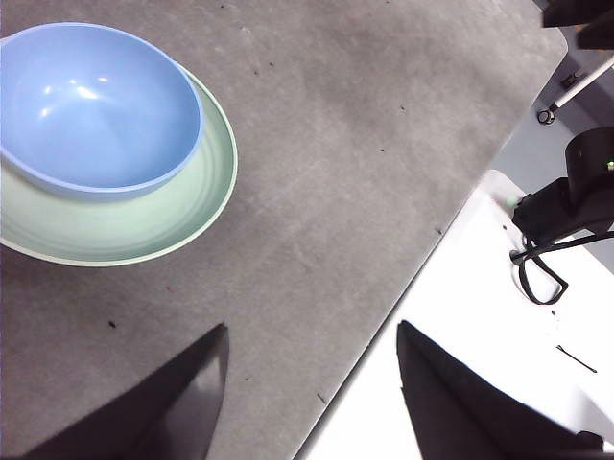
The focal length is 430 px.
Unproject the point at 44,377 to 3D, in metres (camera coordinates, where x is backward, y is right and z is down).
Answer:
(-0.263, -0.162, 0.088)

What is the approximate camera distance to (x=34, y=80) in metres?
0.28

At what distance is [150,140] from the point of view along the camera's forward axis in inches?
12.51

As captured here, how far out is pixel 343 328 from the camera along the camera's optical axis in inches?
14.37

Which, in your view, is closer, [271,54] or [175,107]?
[175,107]

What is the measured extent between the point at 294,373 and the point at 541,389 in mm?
262

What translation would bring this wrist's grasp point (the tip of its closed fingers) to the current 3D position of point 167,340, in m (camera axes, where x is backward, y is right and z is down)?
(-0.178, -0.102, 0.047)

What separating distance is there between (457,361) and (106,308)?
261 millimetres

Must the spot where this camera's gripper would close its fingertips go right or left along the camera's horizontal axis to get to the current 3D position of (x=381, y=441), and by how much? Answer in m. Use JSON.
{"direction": "right", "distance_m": 0.051}

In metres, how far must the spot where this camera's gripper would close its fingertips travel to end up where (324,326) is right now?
0.24

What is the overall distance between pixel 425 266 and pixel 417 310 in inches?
1.92

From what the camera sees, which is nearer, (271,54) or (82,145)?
(82,145)

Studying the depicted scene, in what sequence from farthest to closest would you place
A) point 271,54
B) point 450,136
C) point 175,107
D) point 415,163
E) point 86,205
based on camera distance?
point 450,136 > point 415,163 > point 271,54 > point 175,107 > point 86,205

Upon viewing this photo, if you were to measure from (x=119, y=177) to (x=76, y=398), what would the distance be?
14.6cm

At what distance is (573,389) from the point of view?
17.61 inches

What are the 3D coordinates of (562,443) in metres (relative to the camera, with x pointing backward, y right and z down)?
(-0.068, 0.039, 0.033)

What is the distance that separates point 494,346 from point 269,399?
23.6cm

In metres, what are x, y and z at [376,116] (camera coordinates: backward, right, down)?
(-0.497, 0.071, -0.130)

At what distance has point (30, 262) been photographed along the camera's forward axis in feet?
0.94

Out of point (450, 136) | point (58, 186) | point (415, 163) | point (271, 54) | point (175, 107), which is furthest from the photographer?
point (450, 136)

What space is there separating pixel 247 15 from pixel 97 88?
219 millimetres

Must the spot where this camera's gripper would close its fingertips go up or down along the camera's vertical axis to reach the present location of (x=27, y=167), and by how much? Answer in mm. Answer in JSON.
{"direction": "up", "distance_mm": 66}

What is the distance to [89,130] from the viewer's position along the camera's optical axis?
0.31 metres

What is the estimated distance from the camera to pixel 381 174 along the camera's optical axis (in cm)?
46.1

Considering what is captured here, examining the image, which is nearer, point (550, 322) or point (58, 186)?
point (58, 186)

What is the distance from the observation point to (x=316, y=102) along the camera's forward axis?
18.20 inches

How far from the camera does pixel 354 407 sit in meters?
0.34
